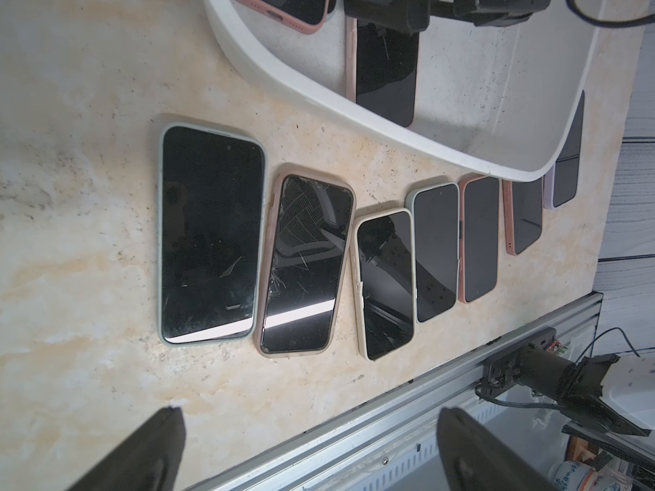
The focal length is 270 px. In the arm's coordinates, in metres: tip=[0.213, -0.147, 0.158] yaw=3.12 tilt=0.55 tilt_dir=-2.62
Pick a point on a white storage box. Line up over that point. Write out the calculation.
White storage box: at (501, 79)
Spot straight below the gripper: (218, 294)
Error right in the image: about 0.315 m
Error up in the image: about 0.191 m
Image right, in the arm's axes = (cos(yaw), sin(yaw)) = (cos(3.12), sin(3.12)) = (-1.000, 0.022)
Image up, in the arm's axes = (-sin(yaw), cos(yaw)) = (-0.022, -1.000)
Move = error right * image right + error up * image up = 0.315 * (-1.000, 0.022) + 0.191 * (-0.022, -1.000) = (-0.319, -0.184) m
Goal = tip + move = (0.213, -0.147) + (-0.319, -0.184) = (-0.106, -0.331) m
Length of the move = sqrt((-0.319)^2 + (-0.184)^2) = 0.368 m
Already lined up (within 0.02 m)? 0.368 >= 0.02, so no
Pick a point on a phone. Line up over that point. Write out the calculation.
Phone: at (212, 162)
Spot straight below the gripper: (218, 294)
Error right in the image: about 0.001 m
Error up in the image: about 0.093 m
Image right, in the arm's axes = (cos(yaw), sin(yaw)) = (cos(3.12), sin(3.12)) = (-1.000, 0.022)
Image up, in the arm's axes = (-sin(yaw), cos(yaw)) = (-0.022, -1.000)
Move = error right * image right + error up * image up = 0.001 * (-1.000, 0.022) + 0.093 * (-0.022, -1.000) = (-0.003, -0.093) m
Goal = tip + move = (0.213, -0.147) + (-0.003, -0.093) = (0.210, -0.240) m
Length of the move = sqrt((-0.003)^2 + (-0.093)^2) = 0.093 m
Already lined up (within 0.02 m)? 0.093 >= 0.02, so no
